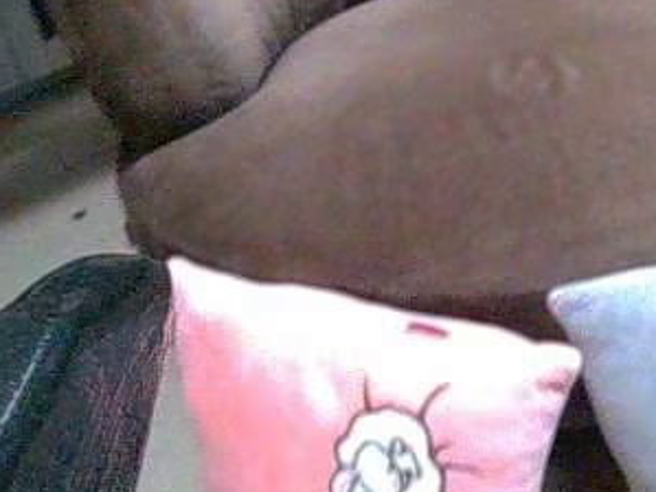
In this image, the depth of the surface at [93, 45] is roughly 28.4 inches.
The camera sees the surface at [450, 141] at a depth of 25.1 inches.
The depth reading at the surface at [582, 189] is 23.1 inches.
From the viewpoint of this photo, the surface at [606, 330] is 21.1 inches away.
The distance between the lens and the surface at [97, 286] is 3.5 inches.
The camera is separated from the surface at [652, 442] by 21.0 inches.
